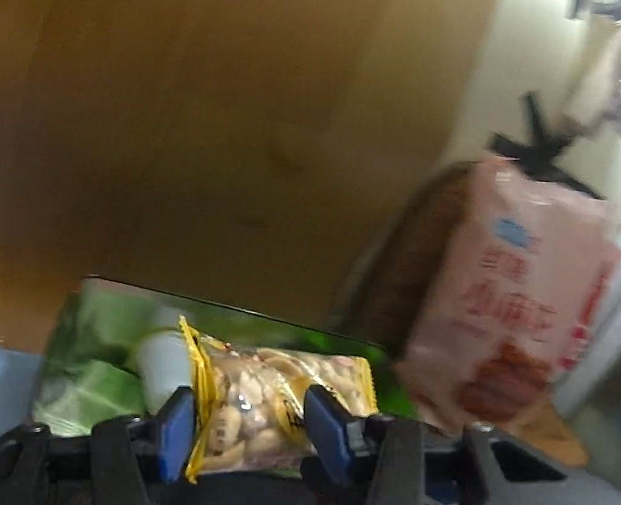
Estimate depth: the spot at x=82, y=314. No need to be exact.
The depth of the spot at x=82, y=314 is 224mm.
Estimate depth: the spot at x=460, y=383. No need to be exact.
The depth of the spot at x=460, y=383 is 354mm.
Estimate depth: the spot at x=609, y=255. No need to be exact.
The depth of the spot at x=609, y=255 is 359mm.
